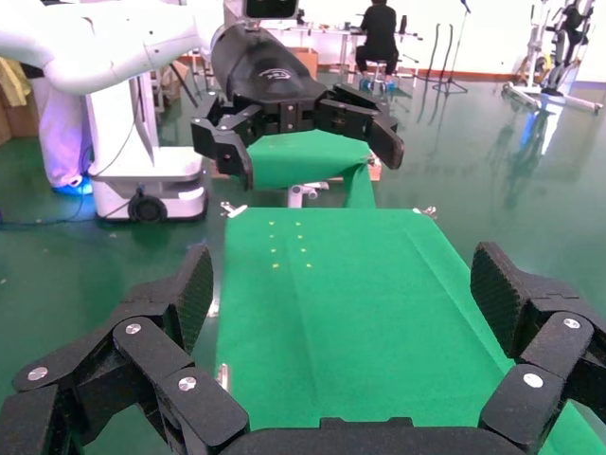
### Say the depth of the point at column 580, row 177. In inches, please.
102.4in

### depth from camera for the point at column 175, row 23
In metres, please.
0.501m

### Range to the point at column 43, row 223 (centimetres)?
200.1cm

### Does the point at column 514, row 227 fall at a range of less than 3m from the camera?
yes

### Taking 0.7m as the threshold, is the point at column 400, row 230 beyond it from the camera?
yes

